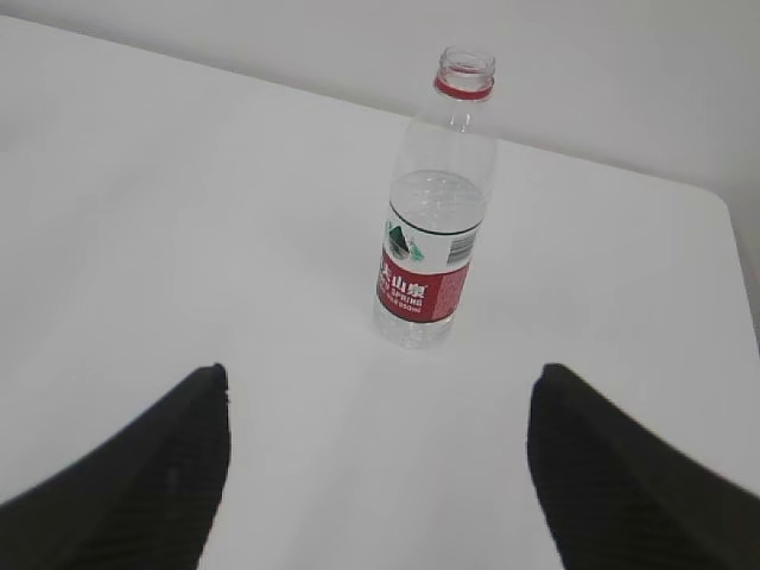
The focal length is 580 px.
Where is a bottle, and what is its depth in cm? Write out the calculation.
Position in the image: (447, 157)
Edges: (391, 185), (484, 209)
Span in pixels = √((484 − 391)² + (209 − 185)²) = 96 px
Actual span ≈ 5.9 cm
Depth = focal length × actual span / span in pixels = 580 × 5.9 / 96 = 35.6 cm
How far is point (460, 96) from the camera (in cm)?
31.1
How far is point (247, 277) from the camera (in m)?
0.48
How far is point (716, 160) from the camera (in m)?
0.62
